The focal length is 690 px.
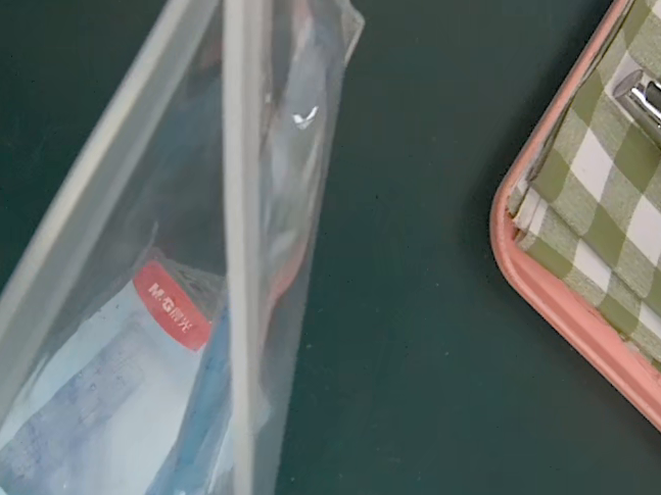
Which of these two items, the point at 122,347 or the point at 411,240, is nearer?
the point at 122,347

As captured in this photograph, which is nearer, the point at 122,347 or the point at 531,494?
the point at 122,347

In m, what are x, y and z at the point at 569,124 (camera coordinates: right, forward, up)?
(0.115, 0.362, 0.057)

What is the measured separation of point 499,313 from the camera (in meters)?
0.352

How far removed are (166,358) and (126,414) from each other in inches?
1.02

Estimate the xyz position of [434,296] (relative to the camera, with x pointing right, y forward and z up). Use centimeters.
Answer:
(4.7, 33.6, -2.1)

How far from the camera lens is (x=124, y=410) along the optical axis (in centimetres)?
26.0

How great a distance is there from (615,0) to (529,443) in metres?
0.229

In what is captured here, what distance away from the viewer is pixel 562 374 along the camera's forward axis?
0.366 meters

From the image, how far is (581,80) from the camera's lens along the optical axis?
0.370 m

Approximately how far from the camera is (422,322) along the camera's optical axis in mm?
331

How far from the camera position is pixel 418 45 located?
342 millimetres

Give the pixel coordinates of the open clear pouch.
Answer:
(184,291)

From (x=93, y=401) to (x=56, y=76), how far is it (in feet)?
0.399

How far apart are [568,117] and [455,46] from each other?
0.214 feet

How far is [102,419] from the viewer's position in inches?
10.08

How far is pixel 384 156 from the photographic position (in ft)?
1.081

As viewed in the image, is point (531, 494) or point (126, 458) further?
point (531, 494)
